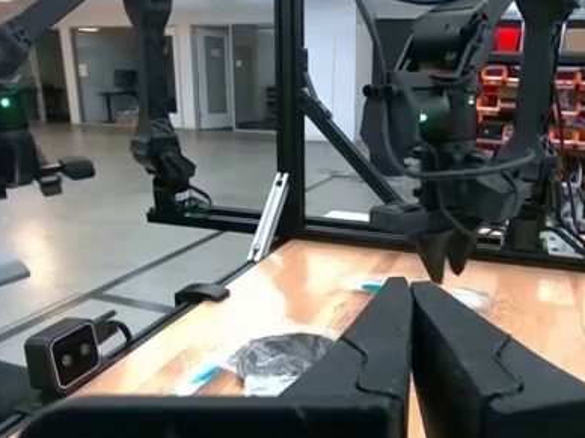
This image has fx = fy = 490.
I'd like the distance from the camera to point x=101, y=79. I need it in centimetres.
513.6 centimetres
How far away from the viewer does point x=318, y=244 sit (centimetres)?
76.8 centimetres
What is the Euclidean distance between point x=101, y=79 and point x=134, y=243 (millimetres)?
2567 millimetres
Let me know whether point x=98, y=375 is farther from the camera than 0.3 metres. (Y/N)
Y
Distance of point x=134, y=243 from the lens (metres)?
3.310 metres
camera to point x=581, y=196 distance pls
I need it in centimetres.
203.2 centimetres
